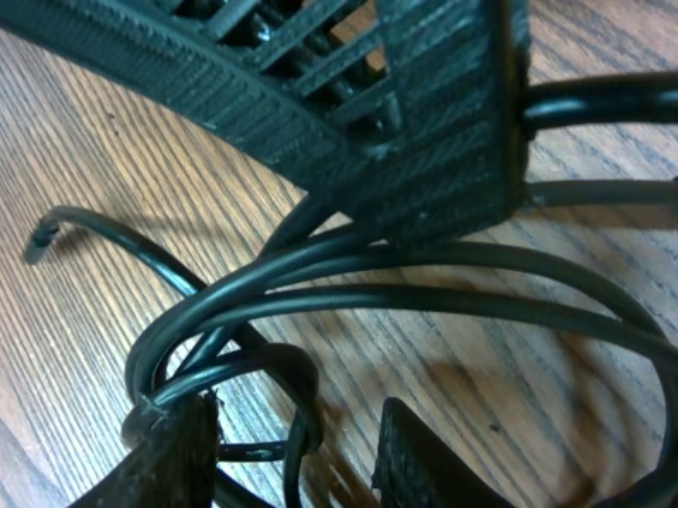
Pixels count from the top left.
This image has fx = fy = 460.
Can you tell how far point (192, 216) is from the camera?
I'd estimate 15.7 cm.
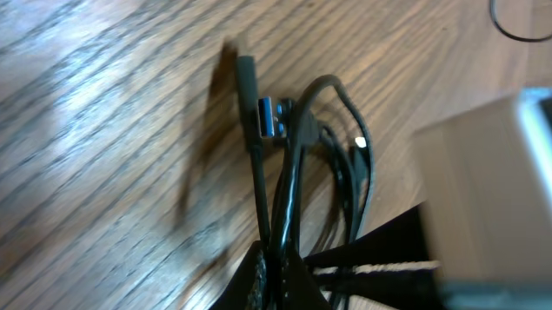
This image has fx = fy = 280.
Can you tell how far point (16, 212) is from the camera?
I'd estimate 8.1 cm.
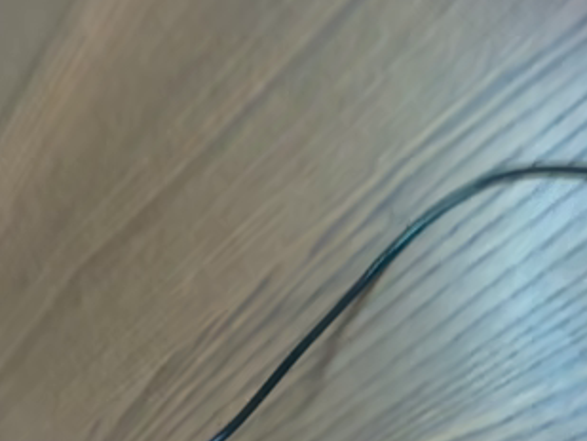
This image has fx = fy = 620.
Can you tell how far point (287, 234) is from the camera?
I'd estimate 34.4 cm.
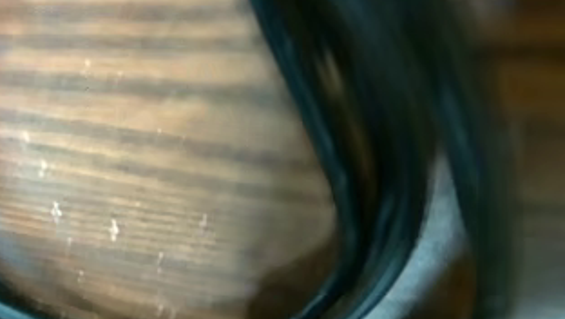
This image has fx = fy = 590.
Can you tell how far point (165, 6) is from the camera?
I'd estimate 7.9 cm.
